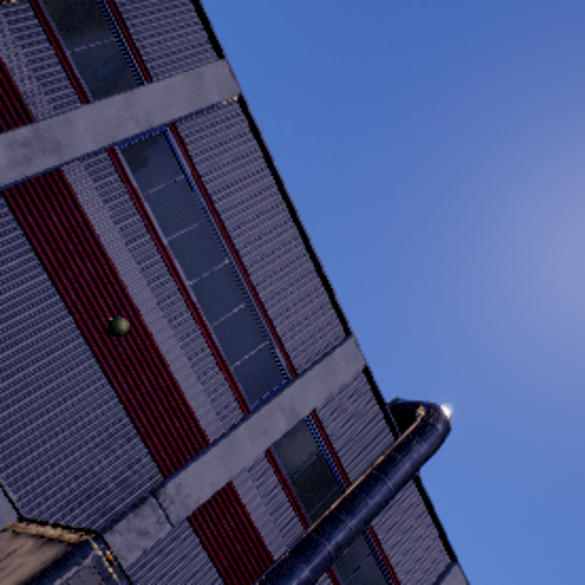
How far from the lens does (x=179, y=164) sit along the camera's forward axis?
16789 millimetres

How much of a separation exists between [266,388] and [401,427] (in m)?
5.04

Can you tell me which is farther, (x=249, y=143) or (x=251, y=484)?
(x=249, y=143)

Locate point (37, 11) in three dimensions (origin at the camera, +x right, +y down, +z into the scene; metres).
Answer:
(-5.48, -5.88, 15.01)

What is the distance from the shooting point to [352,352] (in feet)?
62.7

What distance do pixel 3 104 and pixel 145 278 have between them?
4.54m

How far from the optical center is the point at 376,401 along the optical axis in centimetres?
1969

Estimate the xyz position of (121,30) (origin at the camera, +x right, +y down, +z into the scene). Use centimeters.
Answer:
(-398, -594, 1633)

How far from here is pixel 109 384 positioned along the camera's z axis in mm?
14409

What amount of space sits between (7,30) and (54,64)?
1069 mm

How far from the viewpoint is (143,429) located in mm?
14724

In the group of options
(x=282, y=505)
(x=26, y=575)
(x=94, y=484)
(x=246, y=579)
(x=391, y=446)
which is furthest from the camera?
(x=391, y=446)

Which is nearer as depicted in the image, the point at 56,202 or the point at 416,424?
the point at 56,202

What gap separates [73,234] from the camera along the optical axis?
47.7ft

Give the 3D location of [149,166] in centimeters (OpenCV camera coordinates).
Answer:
(-340, -287, 1627)

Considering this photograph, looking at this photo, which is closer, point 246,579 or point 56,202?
point 56,202

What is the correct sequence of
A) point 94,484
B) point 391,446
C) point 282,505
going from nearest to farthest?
point 94,484 → point 282,505 → point 391,446

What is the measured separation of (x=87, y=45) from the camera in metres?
15.8

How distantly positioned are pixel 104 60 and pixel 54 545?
1247cm

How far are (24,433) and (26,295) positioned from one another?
2.79 metres

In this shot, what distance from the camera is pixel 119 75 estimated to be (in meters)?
16.2

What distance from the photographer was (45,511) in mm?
12986

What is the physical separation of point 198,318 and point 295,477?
499 cm
